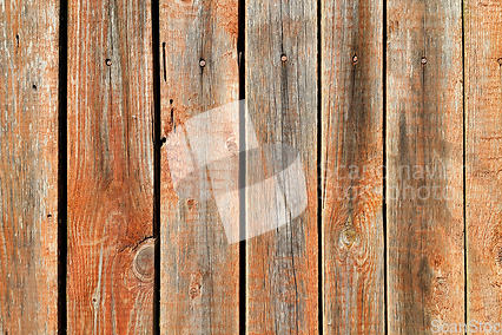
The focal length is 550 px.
Compared to 1 cm, is the knot in wood near column 145, row 262 wider? Answer: yes
Tell me the actual length of the knot in wood near column 145, row 262. Answer in centimeters. Number only. Answer: 5.0
Depth to the knot in wood near column 145, row 262, please. Answer in centimeters. Number only. Answer: 67.7
